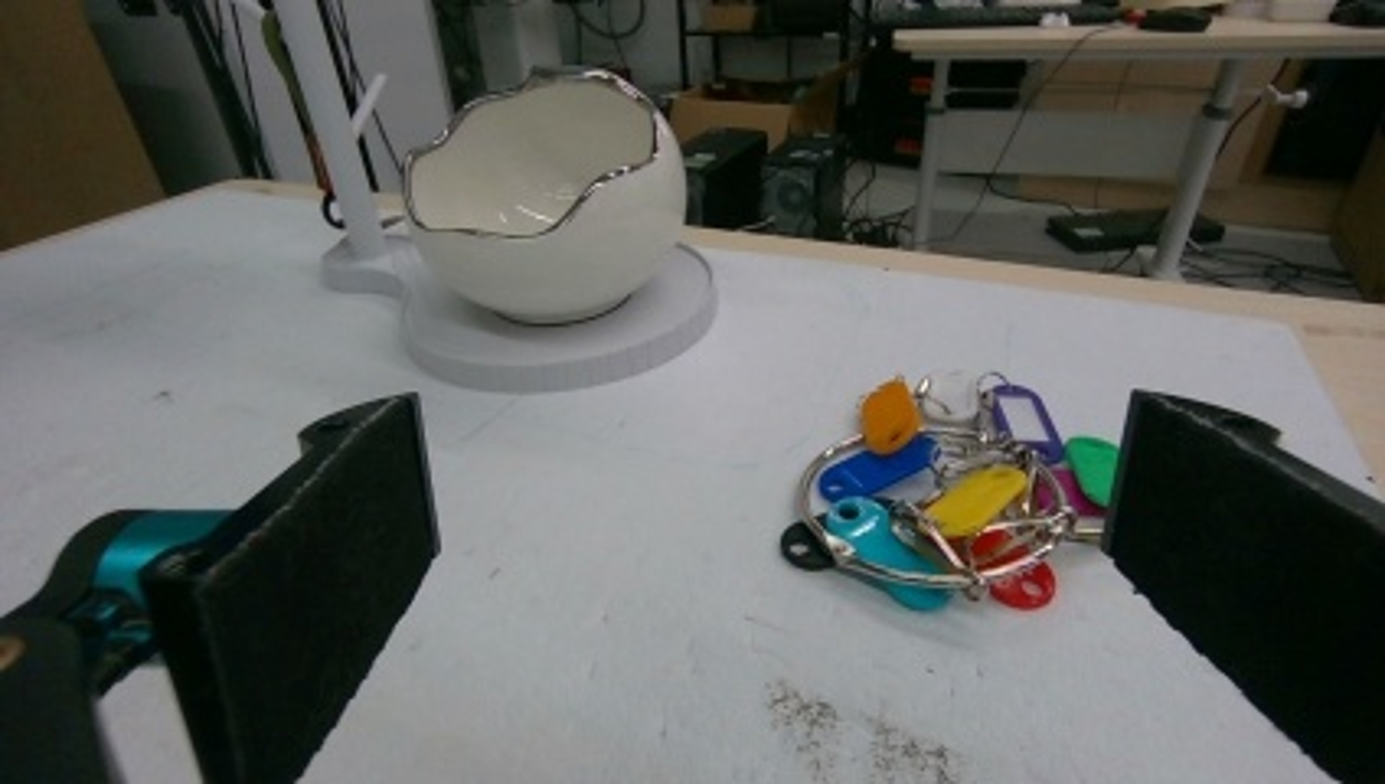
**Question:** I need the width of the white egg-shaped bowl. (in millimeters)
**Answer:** 123 millimeters

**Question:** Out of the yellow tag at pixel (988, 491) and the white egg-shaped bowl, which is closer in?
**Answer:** the yellow tag

